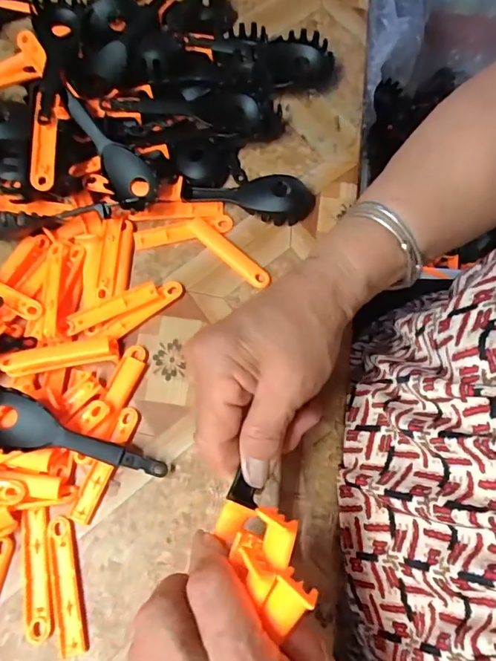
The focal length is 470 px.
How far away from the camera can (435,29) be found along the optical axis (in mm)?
1042

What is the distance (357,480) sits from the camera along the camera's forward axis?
270mm

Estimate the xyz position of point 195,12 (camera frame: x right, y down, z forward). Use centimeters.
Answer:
(-4.7, -28.7, 42.7)

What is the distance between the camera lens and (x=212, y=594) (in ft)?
0.607

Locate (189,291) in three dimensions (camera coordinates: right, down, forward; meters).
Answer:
(-0.043, -0.029, 0.352)

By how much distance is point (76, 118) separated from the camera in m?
0.352

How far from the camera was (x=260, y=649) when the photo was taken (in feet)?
0.570

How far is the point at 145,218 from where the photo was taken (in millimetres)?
371

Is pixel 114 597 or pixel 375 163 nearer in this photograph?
pixel 114 597

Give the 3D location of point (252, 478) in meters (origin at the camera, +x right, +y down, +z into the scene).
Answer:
(0.002, 0.076, 0.243)

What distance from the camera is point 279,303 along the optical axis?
0.242 metres

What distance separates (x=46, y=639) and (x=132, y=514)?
81mm

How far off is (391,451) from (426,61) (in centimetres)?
108.8

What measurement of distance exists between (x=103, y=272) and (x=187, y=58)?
0.661 feet

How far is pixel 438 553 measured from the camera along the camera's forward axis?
21.7 cm

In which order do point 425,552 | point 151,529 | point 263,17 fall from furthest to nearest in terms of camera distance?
point 263,17 → point 151,529 → point 425,552

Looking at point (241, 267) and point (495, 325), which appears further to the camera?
point (241, 267)

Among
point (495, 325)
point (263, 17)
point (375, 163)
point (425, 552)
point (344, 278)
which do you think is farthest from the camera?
point (375, 163)

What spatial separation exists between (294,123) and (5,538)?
0.376 metres

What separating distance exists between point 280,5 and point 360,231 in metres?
0.314

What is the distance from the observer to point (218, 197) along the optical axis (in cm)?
36.7

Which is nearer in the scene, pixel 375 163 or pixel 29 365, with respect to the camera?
pixel 29 365

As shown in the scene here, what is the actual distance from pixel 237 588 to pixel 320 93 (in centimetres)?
38.4
